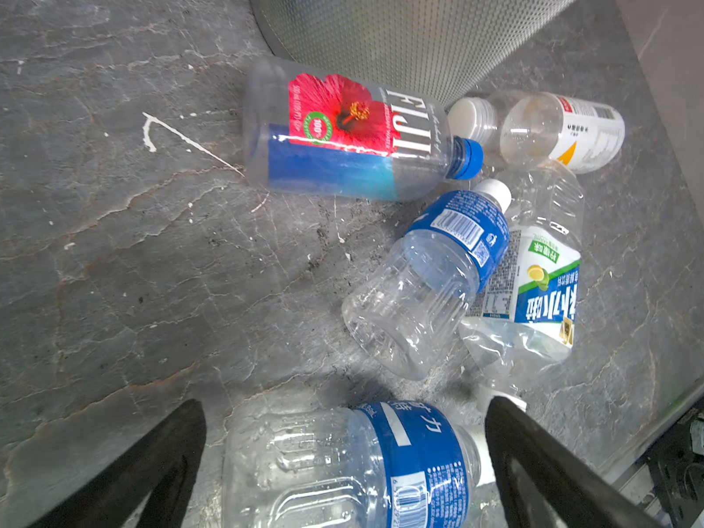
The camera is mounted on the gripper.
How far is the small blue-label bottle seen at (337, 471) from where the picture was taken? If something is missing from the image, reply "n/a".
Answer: Its depth is about 13.8 cm.
